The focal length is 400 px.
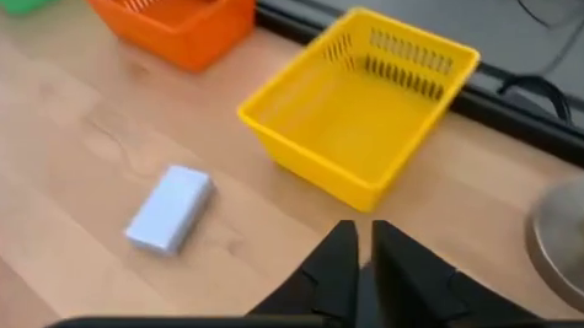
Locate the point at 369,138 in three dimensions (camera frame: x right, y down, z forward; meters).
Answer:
(0.063, -0.021, 0.325)

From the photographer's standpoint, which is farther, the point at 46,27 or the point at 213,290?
the point at 46,27

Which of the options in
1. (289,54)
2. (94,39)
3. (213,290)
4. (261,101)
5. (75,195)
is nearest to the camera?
(213,290)

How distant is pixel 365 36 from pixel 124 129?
0.221m

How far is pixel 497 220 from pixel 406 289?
0.761 feet

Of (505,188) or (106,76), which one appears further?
(106,76)

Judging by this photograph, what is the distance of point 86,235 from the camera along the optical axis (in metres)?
0.300

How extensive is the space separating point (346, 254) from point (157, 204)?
9.15 inches

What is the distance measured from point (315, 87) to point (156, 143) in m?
0.139

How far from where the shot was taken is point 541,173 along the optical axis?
288 mm

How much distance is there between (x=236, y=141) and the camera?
0.339 metres

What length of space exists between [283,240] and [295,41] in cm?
21.8

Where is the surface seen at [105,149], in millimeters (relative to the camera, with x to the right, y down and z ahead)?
(-153, -12, 349)

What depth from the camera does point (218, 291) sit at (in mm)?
263

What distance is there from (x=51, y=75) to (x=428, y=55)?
35.6 centimetres

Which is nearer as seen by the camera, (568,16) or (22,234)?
(22,234)

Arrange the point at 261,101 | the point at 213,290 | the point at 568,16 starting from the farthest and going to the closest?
the point at 568,16 > the point at 261,101 > the point at 213,290

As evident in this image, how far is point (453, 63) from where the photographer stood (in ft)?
1.002

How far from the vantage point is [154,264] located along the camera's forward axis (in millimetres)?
280

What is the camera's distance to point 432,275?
2.81 inches

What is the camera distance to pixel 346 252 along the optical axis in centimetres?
8.4

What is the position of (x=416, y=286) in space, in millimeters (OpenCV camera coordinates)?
(22, 21, 69)

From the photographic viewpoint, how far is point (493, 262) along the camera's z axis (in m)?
0.253
